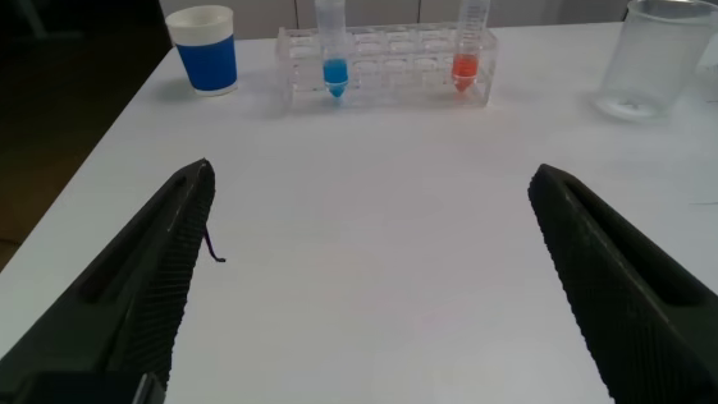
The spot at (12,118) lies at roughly 1.992 m from the camera.
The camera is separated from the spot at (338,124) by 0.455 m.
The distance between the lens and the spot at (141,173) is 0.394 m.
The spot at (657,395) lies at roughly 0.073 m from the camera.
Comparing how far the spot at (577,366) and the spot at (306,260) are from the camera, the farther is the spot at (306,260).
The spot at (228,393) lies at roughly 0.244 m from the camera.
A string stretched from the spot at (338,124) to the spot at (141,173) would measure 0.209 m.
